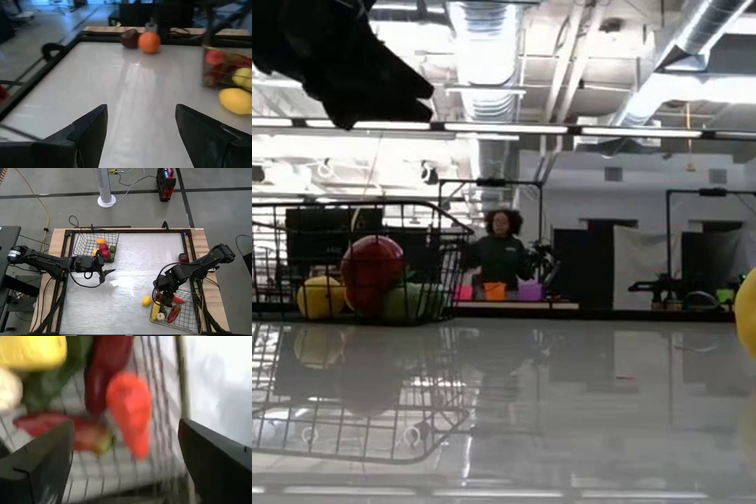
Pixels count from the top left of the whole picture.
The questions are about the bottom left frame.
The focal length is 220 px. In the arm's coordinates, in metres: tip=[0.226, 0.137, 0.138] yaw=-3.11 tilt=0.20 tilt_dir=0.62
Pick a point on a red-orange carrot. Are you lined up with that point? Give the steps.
Red-orange carrot: at (129, 410)
Going straight down, the gripper lands at: (137, 354)
Gap right in the image: about -0.003 m
Gap up in the image: about -0.036 m
Image right, in the arm's axes = (cos(yaw), sin(yaw)) = (cos(-3.11), sin(-3.11)) = (-1.000, -0.032)
Image up, in the arm's axes = (-sin(yaw), cos(yaw)) = (0.032, -1.000)
Move = gap right * image right + gap up * image up = -0.003 * (-1.000, -0.032) + (-0.036) * (0.032, -1.000) = (0.002, 0.036) m
Goal = tip + move = (0.226, 0.137) + (0.002, 0.036) = (0.228, 0.173) m
Distance to move = sqrt(0.002^2 + 0.036^2) = 0.036 m
Lined up (within 0.02 m)? 0.036 >= 0.02, so no
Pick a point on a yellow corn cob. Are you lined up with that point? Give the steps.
Yellow corn cob: at (28, 344)
Going straight down, the gripper lands at: (137, 354)
Gap right in the image: about -0.082 m
Gap up in the image: about 0.024 m
Image right, in the arm's axes = (cos(yaw), sin(yaw)) = (cos(-3.11), sin(-3.11)) = (-1.000, -0.032)
Image up, in the arm's axes = (-sin(yaw), cos(yaw)) = (0.032, -1.000)
Move = gap right * image right + gap up * image up = -0.082 * (-1.000, -0.032) + 0.024 * (0.032, -1.000) = (0.083, -0.021) m
Goal = tip + move = (0.226, 0.137) + (0.083, -0.021) = (0.309, 0.116) m
Distance to move = sqrt(0.083^2 + (-0.021)^2) = 0.086 m
Lined up (within 0.02 m)? 0.086 >= 0.02, so no
